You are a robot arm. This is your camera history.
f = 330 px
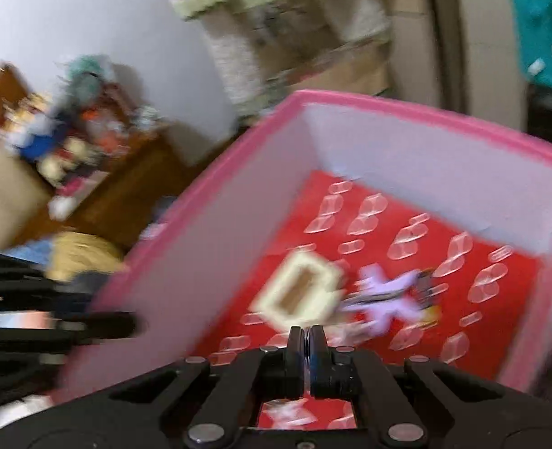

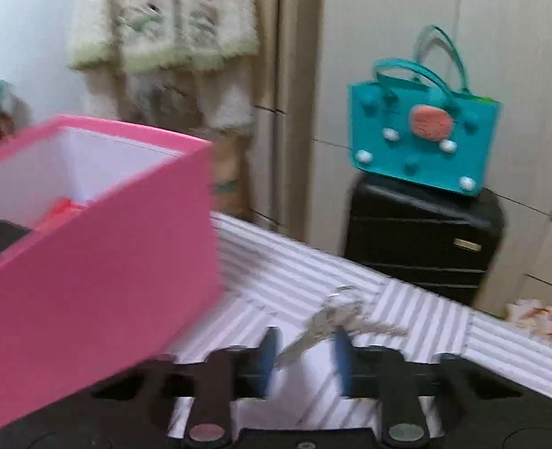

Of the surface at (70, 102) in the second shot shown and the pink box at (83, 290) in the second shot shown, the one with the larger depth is the surface at (70, 102) in the second shot shown.
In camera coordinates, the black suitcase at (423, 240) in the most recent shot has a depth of 68.2 cm.
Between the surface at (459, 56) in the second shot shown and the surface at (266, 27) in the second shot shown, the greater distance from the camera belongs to the surface at (266, 27) in the second shot shown.
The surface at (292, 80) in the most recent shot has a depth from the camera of 93.7 cm.
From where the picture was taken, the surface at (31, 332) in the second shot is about 10.4 cm away.
